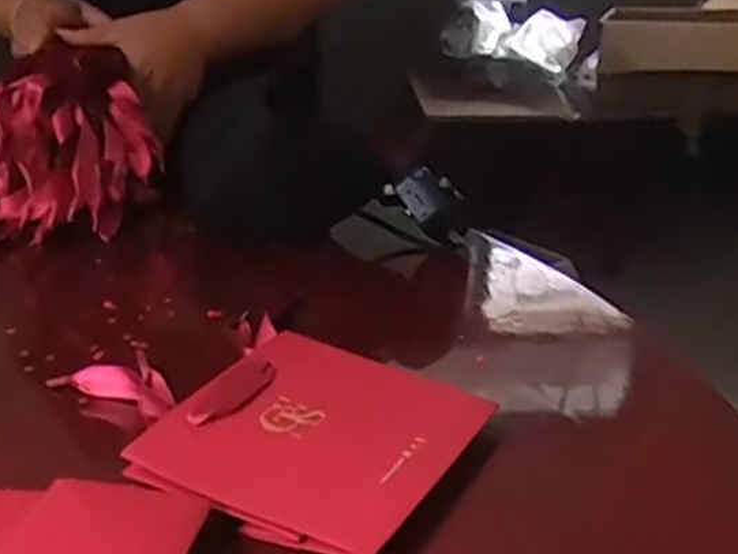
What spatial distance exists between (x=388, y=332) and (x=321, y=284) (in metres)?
0.071

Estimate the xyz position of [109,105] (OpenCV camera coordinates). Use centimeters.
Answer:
(-23.8, -15.7, 78.2)

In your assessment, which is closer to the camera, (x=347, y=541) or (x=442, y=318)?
(x=347, y=541)

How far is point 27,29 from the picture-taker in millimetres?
857

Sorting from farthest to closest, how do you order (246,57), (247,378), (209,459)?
(246,57), (247,378), (209,459)

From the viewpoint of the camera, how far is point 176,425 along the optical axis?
42.1 cm

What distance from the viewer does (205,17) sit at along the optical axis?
926mm

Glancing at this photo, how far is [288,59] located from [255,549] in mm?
749

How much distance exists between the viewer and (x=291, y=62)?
1.022 meters

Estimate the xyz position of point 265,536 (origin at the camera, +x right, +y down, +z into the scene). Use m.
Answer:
(-0.046, 0.114, 0.370)

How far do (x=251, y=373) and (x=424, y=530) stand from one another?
14.7 cm

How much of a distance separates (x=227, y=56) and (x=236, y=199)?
32.1 centimetres

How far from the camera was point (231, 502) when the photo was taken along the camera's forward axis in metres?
0.376

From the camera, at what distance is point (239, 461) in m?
0.399

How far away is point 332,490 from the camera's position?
0.385 metres

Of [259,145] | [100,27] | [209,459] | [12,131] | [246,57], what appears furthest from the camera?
[246,57]

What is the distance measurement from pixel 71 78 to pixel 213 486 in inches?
20.25

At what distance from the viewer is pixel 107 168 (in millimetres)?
778

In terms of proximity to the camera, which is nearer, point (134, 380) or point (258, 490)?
point (258, 490)

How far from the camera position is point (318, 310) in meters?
0.741

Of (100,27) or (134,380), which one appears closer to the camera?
(134,380)

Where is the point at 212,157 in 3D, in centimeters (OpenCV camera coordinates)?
(-12.8, -9.7, 69.6)

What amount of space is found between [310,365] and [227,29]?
1.858 feet
